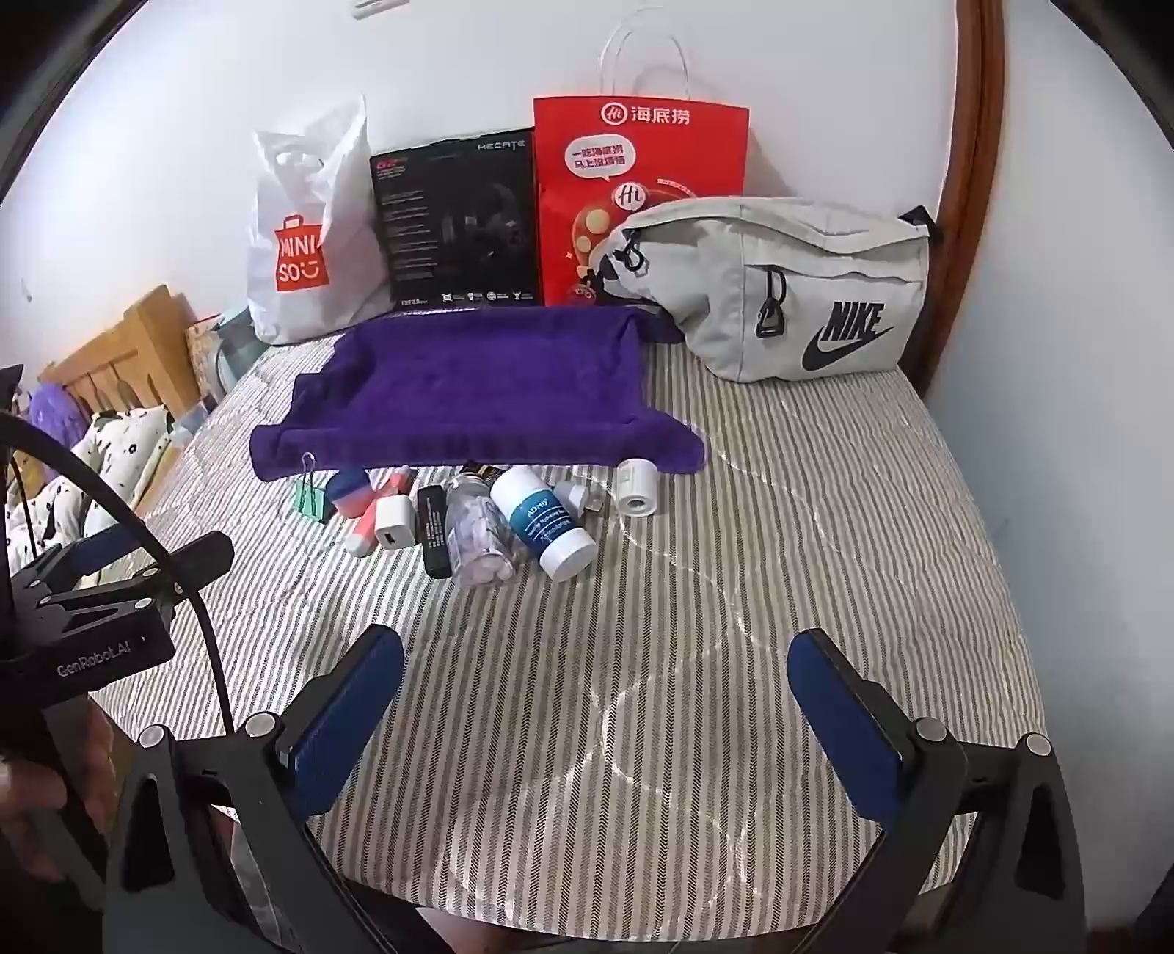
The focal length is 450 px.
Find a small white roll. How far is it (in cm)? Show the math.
Location: (633, 492)
Opposite edges: (634, 516), (636, 459)
Span in pixels = sqrt((636 - 634)^2 + (516 - 459)^2) = 57 px
Real span: about 4.0 cm
Depth = focal length * real span / span in pixels = 450 * 4.0 / 57 = 31.6 cm
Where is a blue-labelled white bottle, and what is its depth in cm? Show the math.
Location: (564, 548)
Opposite edges: (503, 474), (581, 570)
Span in pixels = sqrt((581 - 503)^2 + (570 - 474)^2) = 124 px
Real span: about 8.0 cm
Depth = focal length * real span / span in pixels = 450 * 8.0 / 124 = 29.0 cm
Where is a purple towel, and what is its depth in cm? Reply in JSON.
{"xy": [503, 385], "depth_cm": 42.0}
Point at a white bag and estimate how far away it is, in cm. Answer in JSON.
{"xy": [315, 260], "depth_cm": 42.1}
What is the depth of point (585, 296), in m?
0.50
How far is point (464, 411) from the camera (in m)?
0.40
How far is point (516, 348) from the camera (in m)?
0.46
